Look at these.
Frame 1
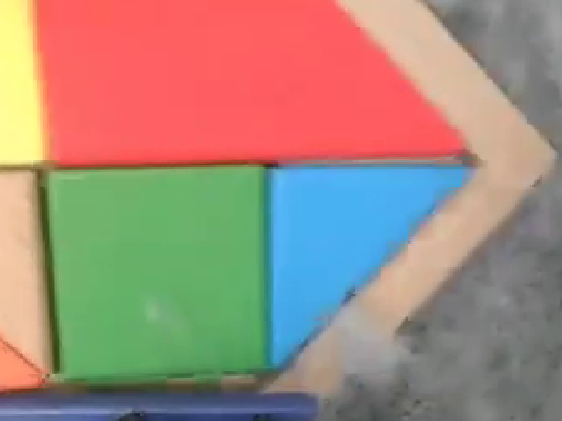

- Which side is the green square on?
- Left
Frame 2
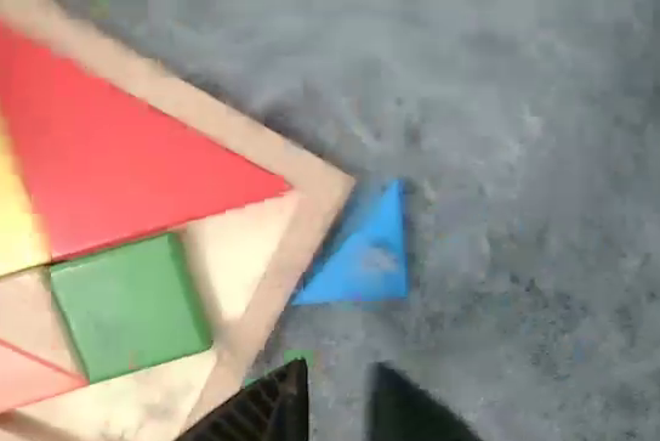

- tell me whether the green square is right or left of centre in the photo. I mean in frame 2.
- Left
